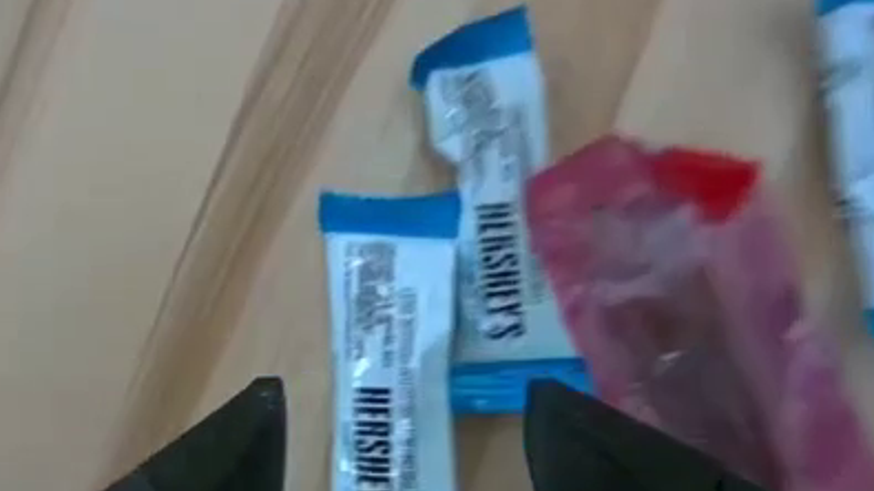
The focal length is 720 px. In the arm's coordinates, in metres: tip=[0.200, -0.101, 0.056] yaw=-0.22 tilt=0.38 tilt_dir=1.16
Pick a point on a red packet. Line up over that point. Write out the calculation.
Red packet: at (700, 310)
Spot straight below the gripper: (371, 373)
Offset right in the image ~ 0.080 m
Offset up in the image ~ 0.013 m
Image right, in the arm's axes = (cos(yaw), sin(yaw)) = (cos(-0.22), sin(-0.22)) = (0.976, -0.218)
Image up, in the arm's axes = (-sin(yaw), cos(yaw)) = (0.218, 0.976)
Move = offset right * image right + offset up * image up = 0.080 * (0.976, -0.218) + 0.013 * (0.218, 0.976) = (0.081, -0.005) m
New position = tip + move = (0.200, -0.101) + (0.081, -0.005) = (0.281, -0.106) m
Length of the move = sqrt(0.081**2 + (-0.005)**2) = 0.081 m
Lined up before the move (within 0.02 m)? 0.081 >= 0.02, so no
